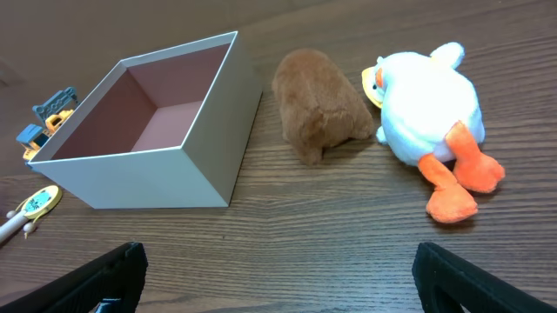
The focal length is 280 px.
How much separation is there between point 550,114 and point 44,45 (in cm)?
99.1

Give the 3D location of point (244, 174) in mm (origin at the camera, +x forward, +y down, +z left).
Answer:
(309, 21, 34)

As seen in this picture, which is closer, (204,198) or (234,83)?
(204,198)

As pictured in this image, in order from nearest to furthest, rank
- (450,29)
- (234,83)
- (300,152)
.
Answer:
1. (300,152)
2. (234,83)
3. (450,29)

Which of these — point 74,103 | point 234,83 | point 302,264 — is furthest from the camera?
point 74,103

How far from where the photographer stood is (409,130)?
21.7cm

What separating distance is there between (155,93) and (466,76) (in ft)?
1.369

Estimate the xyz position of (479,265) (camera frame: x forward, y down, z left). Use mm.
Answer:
(189, 74, -138)

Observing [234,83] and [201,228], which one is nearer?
[201,228]

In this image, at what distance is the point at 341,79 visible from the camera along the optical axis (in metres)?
0.256

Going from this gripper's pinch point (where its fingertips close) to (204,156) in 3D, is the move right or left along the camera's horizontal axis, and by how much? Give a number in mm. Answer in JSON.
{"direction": "left", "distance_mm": 63}

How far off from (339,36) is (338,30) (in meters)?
0.021

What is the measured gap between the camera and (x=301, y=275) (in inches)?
8.69

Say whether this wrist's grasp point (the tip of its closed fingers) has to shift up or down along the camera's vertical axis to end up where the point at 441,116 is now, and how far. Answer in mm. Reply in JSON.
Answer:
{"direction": "up", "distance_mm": 63}

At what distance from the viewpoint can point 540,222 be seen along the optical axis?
19.5 cm

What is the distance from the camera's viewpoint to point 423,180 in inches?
9.52

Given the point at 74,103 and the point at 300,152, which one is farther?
the point at 74,103

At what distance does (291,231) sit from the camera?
0.812ft

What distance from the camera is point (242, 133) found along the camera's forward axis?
326 millimetres

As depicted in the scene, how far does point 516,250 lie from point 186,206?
0.280m

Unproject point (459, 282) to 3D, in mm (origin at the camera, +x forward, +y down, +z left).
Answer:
(70, 32, -46)

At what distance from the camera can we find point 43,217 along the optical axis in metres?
0.367

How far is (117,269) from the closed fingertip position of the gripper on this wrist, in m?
0.048

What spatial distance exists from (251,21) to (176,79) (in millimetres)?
266

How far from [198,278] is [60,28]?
2.445ft

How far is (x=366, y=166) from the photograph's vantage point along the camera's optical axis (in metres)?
0.269

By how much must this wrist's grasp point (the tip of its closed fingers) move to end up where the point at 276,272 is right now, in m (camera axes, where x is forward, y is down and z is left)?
(0.133, 0.060, 0.000)
